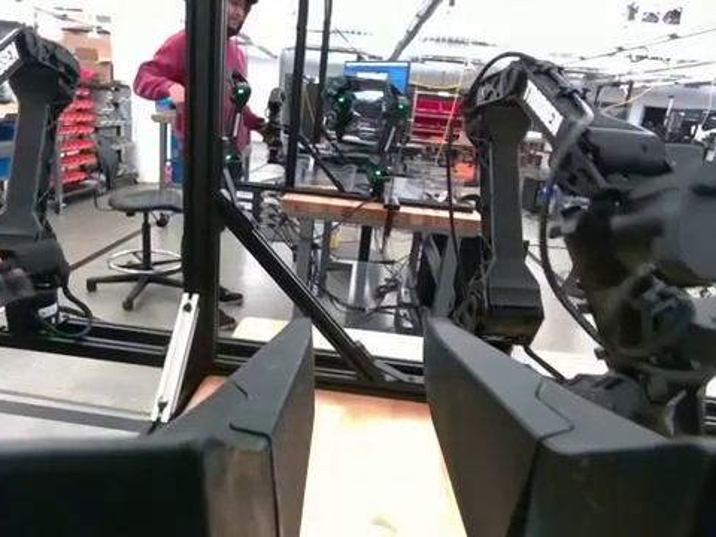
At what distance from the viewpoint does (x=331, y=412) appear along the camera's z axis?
56.4 cm

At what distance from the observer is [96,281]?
2.862 metres

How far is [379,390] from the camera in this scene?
608 millimetres

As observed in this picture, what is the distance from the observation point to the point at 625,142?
391 millimetres

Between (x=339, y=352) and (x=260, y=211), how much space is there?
1473mm

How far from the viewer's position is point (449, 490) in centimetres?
46.9

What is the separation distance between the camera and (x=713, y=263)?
318 millimetres

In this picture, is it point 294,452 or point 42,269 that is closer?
point 294,452

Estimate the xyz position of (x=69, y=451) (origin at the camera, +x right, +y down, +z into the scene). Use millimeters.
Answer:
(-21, 13, 34)

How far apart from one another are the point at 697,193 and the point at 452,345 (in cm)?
31.0

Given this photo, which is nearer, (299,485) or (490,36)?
(299,485)

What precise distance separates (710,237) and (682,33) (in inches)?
219.19

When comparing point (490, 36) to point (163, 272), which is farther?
point (490, 36)

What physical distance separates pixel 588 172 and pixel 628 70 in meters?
5.343

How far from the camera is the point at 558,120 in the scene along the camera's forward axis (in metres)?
0.448

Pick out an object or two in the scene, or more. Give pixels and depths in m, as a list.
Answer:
- table (357,211): 1.873 m

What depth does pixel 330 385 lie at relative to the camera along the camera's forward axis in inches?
23.90

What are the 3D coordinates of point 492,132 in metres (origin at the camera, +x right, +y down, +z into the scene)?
(0.160, -0.164, 0.597)
